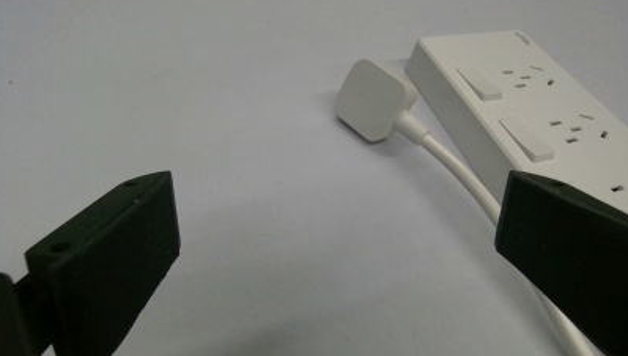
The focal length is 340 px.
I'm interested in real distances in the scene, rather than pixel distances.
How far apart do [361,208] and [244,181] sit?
0.06 m

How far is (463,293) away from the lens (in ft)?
0.49

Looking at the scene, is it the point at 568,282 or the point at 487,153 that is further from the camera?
the point at 487,153

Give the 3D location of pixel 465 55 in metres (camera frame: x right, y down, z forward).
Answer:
(0.095, -0.076, 0.214)

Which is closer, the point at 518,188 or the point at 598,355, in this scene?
the point at 518,188

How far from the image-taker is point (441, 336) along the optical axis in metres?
0.14

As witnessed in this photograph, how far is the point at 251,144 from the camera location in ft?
0.61

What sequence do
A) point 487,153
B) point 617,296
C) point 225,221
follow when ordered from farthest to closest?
1. point 487,153
2. point 225,221
3. point 617,296

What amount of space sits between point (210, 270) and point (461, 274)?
0.11m

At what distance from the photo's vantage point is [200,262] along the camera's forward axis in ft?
0.47

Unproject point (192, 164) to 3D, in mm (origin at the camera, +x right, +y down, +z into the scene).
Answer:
(-61, -7, 173)

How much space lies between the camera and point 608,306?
6.8 centimetres

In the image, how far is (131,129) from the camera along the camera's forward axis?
18.1 cm

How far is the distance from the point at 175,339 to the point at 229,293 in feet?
0.08

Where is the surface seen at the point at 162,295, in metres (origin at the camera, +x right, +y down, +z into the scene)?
(-0.060, 0.047, 0.135)

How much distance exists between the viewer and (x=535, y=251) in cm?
8.2

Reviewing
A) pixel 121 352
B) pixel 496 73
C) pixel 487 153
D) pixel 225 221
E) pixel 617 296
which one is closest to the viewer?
pixel 617 296

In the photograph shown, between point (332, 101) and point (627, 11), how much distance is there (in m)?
0.34

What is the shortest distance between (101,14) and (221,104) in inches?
4.76

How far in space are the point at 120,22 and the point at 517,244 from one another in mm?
264

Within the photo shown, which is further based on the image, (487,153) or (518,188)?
(487,153)

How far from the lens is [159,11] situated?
9.62 inches

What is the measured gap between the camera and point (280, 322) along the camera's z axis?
0.13 metres
